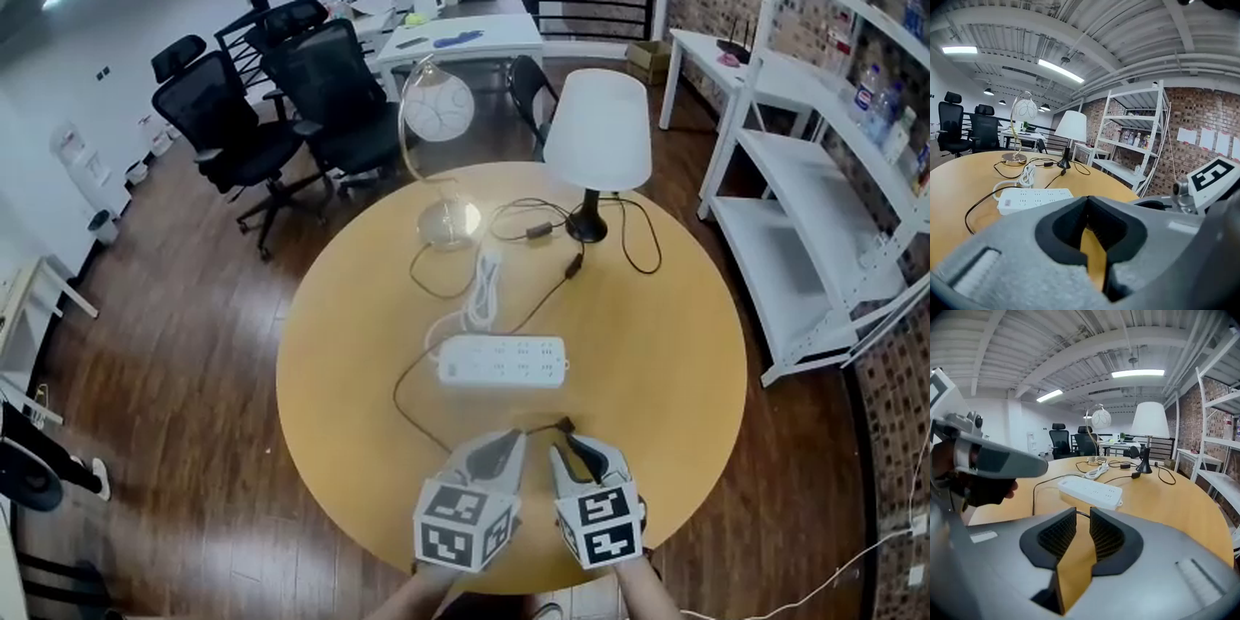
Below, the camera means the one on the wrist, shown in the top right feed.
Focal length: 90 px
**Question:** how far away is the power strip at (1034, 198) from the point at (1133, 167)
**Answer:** Roughly 1.82 metres in a straight line.

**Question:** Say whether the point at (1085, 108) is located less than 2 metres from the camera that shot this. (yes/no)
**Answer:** no

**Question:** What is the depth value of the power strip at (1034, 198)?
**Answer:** About 0.23 metres.

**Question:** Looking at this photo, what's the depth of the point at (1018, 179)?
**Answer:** The camera is 0.31 metres from the point at (1018, 179).

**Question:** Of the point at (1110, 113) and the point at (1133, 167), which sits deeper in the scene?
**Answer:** I'd go with the point at (1110, 113).

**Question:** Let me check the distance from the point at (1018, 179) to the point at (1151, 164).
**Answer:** Approximately 1.80 metres.

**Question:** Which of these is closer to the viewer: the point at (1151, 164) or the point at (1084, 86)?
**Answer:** I'd say the point at (1151, 164).

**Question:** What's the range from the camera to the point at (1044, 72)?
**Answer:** Approximately 2.20 metres.

